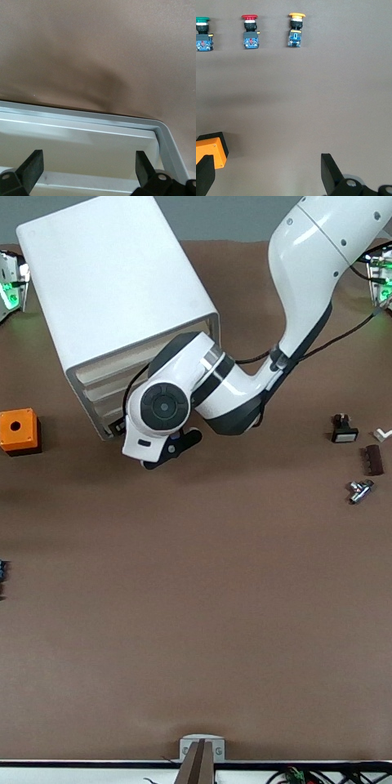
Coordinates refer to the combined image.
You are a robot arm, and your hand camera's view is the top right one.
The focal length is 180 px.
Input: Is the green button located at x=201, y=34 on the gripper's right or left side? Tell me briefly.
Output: My answer: left.
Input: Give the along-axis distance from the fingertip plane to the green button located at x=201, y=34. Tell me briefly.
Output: Looks like 11.1 inches.
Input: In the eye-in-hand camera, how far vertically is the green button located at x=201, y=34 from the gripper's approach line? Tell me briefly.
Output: 6.4 inches up in the tool frame.
